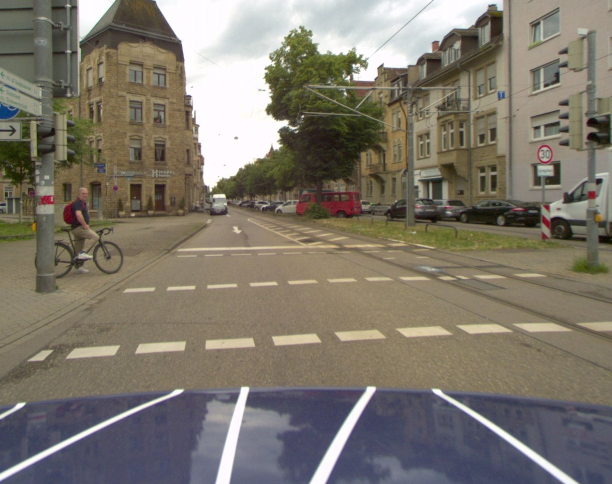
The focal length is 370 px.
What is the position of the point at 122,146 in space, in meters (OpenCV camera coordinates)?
(-16.37, -8.38, 30.24)

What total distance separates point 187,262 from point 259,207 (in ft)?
151

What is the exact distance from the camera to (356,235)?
1702 centimetres

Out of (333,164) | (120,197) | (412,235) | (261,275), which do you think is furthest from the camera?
(120,197)

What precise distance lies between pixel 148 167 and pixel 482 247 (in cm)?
2820

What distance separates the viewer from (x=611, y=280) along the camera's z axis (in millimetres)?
8022

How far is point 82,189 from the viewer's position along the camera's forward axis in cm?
3241

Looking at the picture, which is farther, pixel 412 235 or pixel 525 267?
pixel 412 235

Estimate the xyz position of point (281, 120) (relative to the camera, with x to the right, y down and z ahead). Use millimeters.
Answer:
(-1813, -8183, 24553)

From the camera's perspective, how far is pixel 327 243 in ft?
48.5

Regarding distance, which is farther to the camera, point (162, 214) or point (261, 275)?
point (162, 214)

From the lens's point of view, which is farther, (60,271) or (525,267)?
(525,267)

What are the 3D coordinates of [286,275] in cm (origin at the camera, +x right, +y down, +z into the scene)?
(-50, 72, 837)

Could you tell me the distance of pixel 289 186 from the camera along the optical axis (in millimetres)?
34206

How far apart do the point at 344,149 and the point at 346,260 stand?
1555 centimetres

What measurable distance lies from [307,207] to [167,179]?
48.2 ft

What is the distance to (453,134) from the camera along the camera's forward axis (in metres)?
31.1

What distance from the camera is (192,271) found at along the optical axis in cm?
838

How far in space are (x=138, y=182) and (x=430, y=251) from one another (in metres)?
27.8

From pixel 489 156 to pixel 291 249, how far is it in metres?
21.4

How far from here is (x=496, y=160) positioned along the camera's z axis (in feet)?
91.3

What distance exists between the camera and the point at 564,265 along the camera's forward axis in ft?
32.4

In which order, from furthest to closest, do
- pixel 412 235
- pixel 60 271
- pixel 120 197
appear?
pixel 120 197 > pixel 412 235 > pixel 60 271
